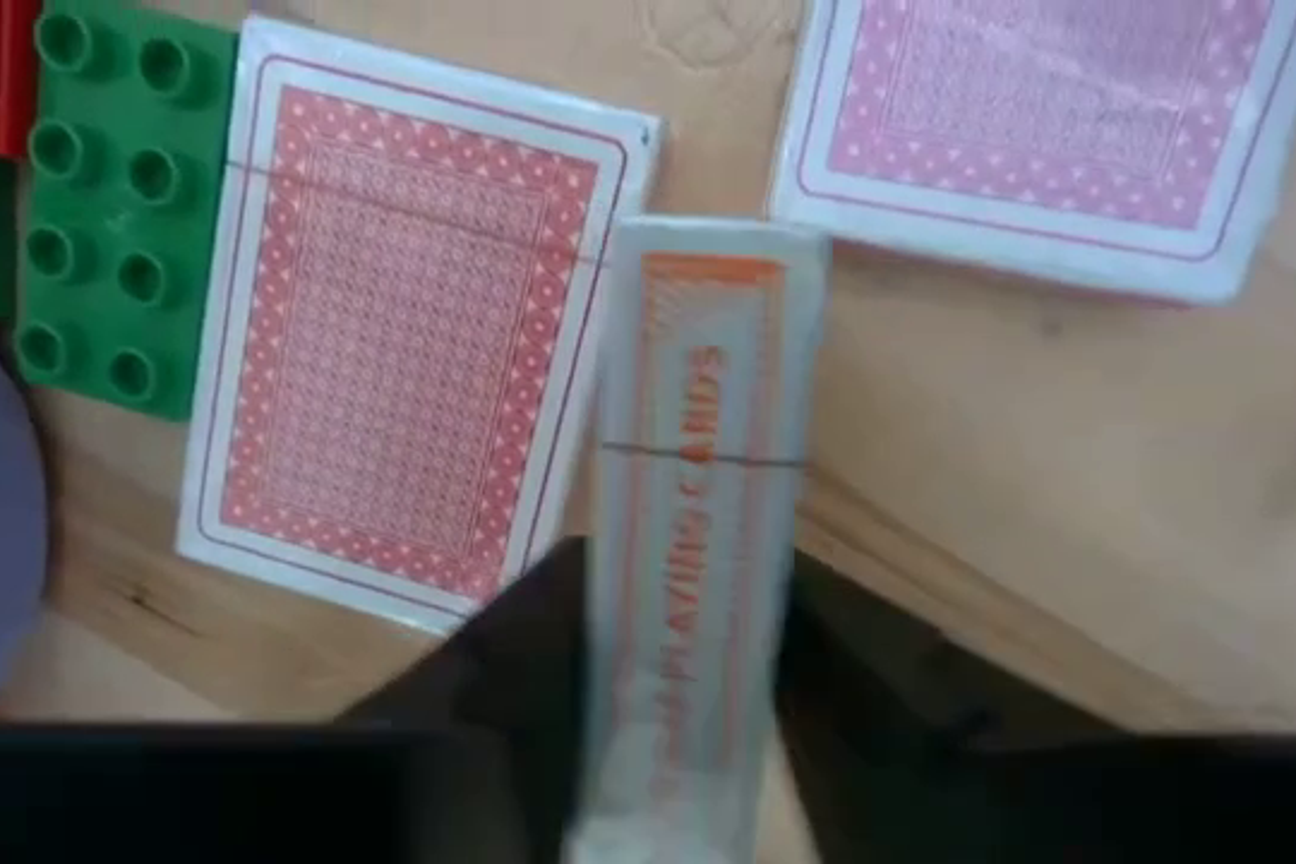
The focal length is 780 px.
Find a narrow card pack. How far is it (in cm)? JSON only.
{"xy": [690, 481], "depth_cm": 7.5}
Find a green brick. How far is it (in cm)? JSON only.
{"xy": [109, 217], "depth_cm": 12.5}
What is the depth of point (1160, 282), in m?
0.108
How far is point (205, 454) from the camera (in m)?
0.134
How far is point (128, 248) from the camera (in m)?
0.126
